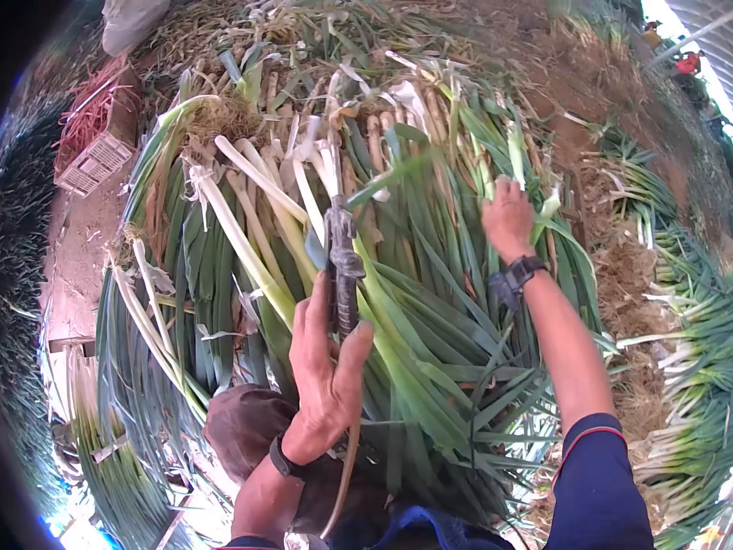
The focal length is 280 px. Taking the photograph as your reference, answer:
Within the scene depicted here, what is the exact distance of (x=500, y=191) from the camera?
0.421 m

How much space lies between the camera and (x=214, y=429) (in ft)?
0.957

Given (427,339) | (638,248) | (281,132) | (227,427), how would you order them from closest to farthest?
(227,427) → (427,339) → (281,132) → (638,248)

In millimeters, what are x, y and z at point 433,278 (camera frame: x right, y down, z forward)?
(125, 6, 514)

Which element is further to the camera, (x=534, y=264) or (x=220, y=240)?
(x=220, y=240)

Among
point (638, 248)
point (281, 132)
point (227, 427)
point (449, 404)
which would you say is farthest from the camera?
point (638, 248)

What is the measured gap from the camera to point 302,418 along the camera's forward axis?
0.843 ft

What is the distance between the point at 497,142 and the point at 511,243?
337 millimetres

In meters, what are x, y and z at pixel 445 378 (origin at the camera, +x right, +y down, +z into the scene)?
(0.113, 0.154, 0.385)

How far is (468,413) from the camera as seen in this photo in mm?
369

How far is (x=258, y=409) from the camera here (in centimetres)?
32.3

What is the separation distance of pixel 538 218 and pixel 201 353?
0.708 metres

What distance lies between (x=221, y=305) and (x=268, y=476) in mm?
299

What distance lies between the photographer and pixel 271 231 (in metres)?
0.499

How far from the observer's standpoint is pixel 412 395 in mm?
365

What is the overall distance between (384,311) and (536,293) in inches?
8.95

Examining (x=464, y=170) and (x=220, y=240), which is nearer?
(x=220, y=240)

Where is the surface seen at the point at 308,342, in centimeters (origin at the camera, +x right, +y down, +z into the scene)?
(-5.4, 6.0, 24.7)

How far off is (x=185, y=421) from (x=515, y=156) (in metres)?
0.914

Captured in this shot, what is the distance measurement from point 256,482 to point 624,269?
1.398 metres

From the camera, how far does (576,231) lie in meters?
0.696

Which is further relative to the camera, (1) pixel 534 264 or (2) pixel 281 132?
(2) pixel 281 132

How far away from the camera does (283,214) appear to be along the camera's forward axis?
1.543ft
